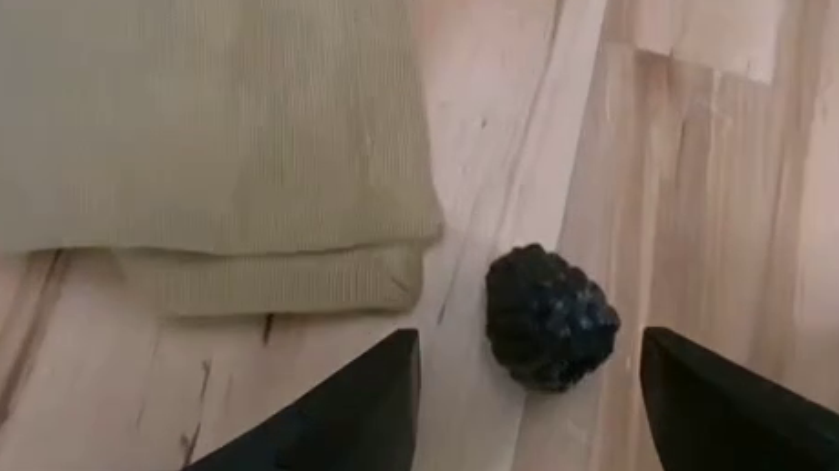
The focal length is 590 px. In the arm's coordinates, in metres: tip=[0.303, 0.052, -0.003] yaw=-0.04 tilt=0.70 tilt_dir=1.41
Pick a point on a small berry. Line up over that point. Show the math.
Small berry: at (553, 318)
Going straight down, the gripper lands at: (540, 352)
Gap right in the image ≈ 0.000 m
Gap up in the image ≈ 0.004 m
Image right, in the arm's axes = (cos(yaw), sin(yaw)) = (cos(-0.04), sin(-0.04)) = (0.999, -0.040)
Image up, in the arm's axes = (-sin(yaw), cos(yaw)) = (0.040, 0.999)
Move = gap right * image right + gap up * image up = 0.000 * (0.999, -0.040) + 0.004 * (0.040, 0.999) = (0.000, 0.004) m
Target = tip + move = (0.303, 0.052) + (0.000, 0.004) = (0.303, 0.056) m
Distance to move = sqrt(0.000^2 + 0.004^2) = 0.004 m
Lined up to begin with (within 0.02 m)? 0.004 < 0.02, so yes
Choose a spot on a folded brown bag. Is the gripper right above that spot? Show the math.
Folded brown bag: at (163, 88)
Going straight down, the gripper lands at: (540, 352)
Gap right in the image ≈ -0.076 m
Gap up in the image ≈ 0.051 m
Image right, in the arm's axes = (cos(yaw), sin(yaw)) = (cos(-0.04), sin(-0.04)) = (0.999, -0.040)
Image up, in the arm's axes = (-sin(yaw), cos(yaw)) = (0.040, 0.999)
Move = gap right * image right + gap up * image up = -0.076 * (0.999, -0.040) + 0.051 * (0.040, 0.999) = (-0.074, 0.054) m
Target = tip + move = (0.303, 0.052) + (-0.074, 0.054) = (0.229, 0.106) m
Distance to move = sqrt((-0.074)^2 + 0.054^2) = 0.092 m
Lined up (within 0.02 m)? 0.092 >= 0.02, so no
